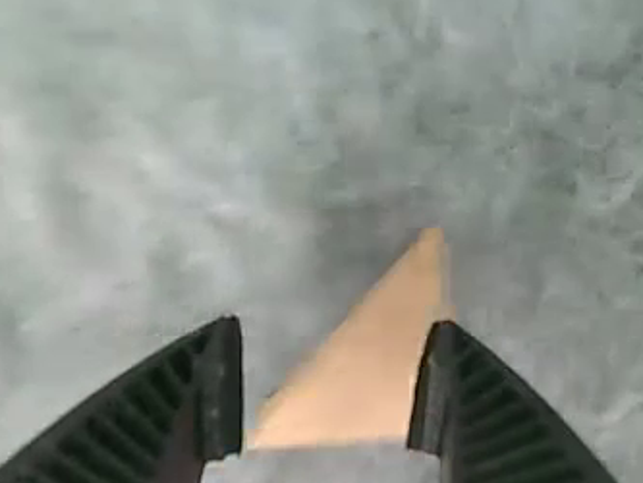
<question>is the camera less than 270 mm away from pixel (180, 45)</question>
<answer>Yes</answer>
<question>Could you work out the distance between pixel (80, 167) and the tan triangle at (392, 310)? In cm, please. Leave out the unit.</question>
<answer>5.4</answer>
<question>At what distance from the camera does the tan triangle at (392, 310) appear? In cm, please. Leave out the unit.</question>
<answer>14.3</answer>
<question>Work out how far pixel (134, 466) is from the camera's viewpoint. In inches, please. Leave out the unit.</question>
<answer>3.8</answer>
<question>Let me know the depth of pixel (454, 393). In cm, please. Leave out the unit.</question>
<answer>11.0</answer>
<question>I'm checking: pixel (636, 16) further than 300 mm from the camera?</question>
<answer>No</answer>
